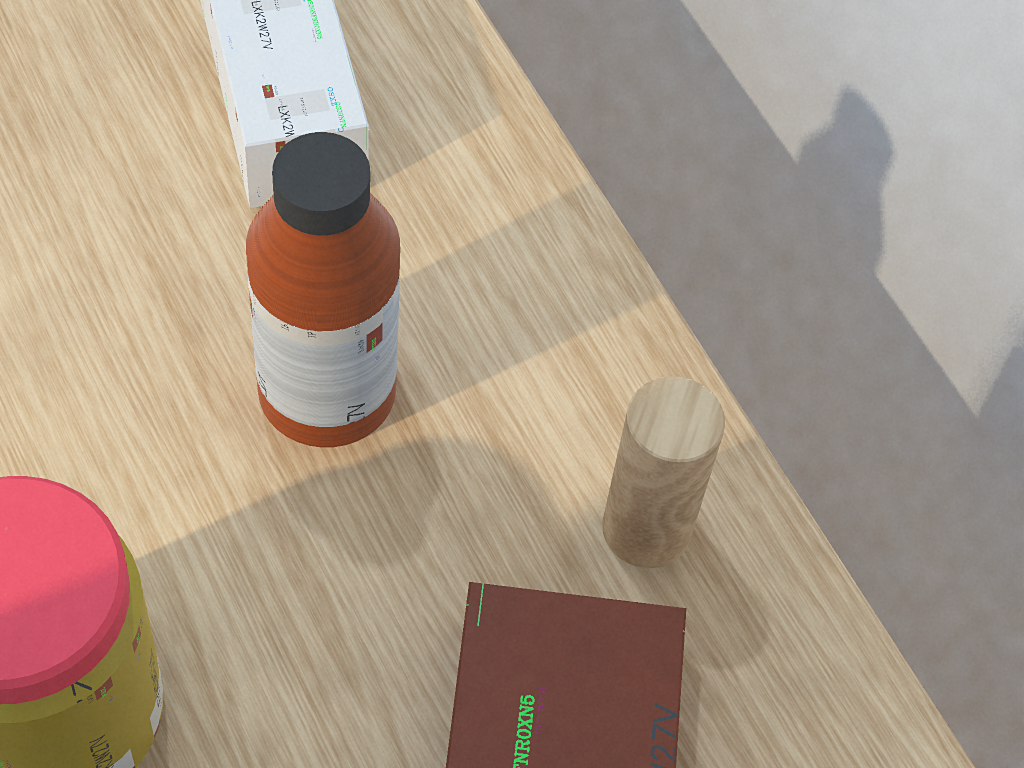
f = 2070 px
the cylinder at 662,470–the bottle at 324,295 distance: 12.0 cm.
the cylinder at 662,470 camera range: 65.6 cm.
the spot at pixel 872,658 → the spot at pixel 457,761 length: 15.4 cm.
